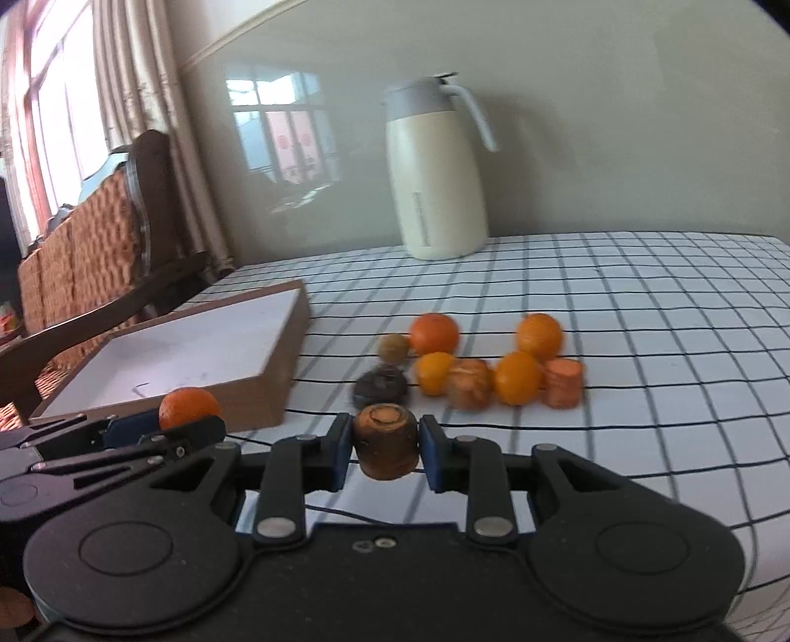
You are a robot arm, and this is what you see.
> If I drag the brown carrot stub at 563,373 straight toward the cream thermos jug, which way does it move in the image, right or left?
left
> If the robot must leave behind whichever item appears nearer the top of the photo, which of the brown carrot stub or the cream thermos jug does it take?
the brown carrot stub
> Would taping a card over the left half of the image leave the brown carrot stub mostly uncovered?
yes
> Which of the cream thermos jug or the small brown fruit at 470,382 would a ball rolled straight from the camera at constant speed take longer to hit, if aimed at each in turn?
the cream thermos jug
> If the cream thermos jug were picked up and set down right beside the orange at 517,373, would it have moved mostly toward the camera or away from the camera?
toward the camera
